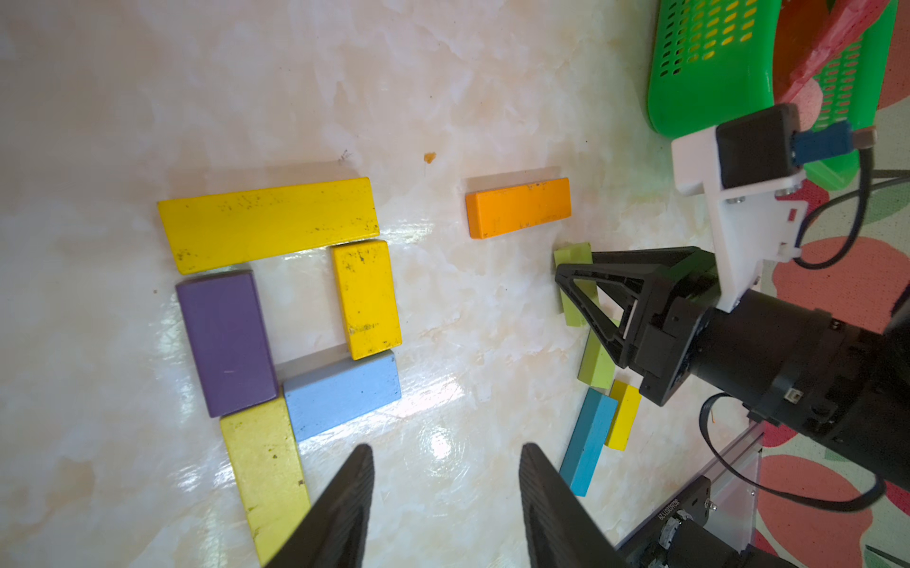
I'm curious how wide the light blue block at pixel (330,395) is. Something like 3.1 cm.
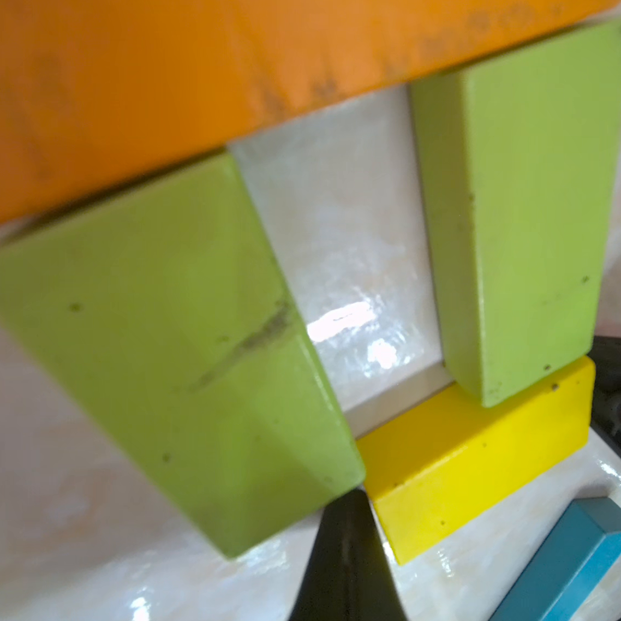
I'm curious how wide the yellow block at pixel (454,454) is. Something like 3.1 cm.
